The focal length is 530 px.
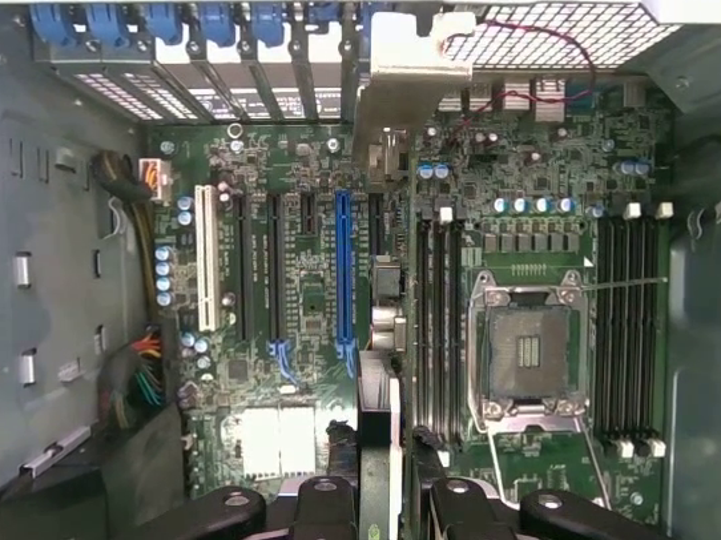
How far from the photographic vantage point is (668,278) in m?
0.333

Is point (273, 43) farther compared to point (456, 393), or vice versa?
point (456, 393)

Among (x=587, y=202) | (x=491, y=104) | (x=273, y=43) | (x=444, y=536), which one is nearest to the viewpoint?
(x=444, y=536)

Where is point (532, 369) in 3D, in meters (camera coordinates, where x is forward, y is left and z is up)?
(0.329, -0.109, -0.063)

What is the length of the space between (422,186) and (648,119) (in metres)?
0.149

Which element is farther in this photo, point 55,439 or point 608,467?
point 608,467

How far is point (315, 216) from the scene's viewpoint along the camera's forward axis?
0.322 m

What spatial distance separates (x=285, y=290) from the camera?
0.323 meters

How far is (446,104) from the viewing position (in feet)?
1.011

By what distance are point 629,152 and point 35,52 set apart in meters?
0.322

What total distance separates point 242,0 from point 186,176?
6.50 inches

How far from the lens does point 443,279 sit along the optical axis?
0.326 m

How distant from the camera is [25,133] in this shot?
0.667 feet

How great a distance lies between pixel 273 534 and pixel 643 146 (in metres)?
0.329

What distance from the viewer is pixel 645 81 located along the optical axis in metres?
0.296

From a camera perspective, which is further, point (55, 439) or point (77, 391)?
point (77, 391)

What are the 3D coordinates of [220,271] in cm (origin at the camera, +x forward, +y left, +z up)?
(32.0, 8.6, -0.1)

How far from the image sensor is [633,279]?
32.7 cm

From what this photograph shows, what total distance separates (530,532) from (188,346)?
0.857 ft

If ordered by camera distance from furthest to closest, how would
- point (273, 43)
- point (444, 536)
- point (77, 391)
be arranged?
1. point (77, 391)
2. point (273, 43)
3. point (444, 536)

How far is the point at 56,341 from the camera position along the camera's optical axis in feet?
0.729

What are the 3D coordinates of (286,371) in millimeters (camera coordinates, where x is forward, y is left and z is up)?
(323, 46, -63)

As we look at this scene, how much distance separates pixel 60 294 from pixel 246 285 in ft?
0.369
